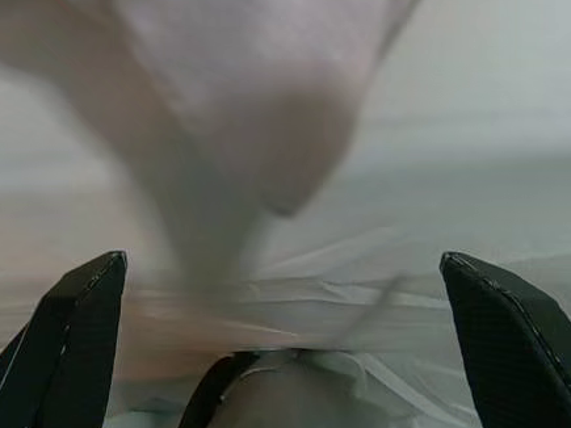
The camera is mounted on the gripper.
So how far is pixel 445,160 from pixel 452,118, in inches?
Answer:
0.4 inches
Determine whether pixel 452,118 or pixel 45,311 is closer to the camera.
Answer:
pixel 45,311
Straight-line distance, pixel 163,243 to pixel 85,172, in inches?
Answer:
1.2 inches
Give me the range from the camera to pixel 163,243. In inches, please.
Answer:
5.9 inches
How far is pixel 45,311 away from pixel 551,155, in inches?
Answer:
4.5 inches
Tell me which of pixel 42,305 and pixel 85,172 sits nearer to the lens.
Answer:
pixel 42,305
